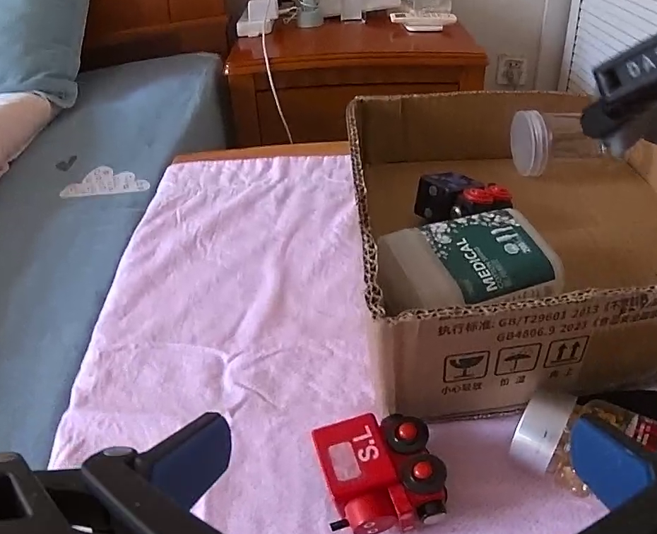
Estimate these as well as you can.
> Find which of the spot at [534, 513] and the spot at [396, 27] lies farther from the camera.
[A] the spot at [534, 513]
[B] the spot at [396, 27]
B
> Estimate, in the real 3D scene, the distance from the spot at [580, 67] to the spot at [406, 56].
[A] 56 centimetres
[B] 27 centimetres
A
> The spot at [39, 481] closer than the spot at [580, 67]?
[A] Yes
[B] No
A
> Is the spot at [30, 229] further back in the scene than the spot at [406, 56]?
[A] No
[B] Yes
A
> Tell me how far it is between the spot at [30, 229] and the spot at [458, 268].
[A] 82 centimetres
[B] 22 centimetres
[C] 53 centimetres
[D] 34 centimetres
C
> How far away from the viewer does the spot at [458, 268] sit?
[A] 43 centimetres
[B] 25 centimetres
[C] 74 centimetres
B
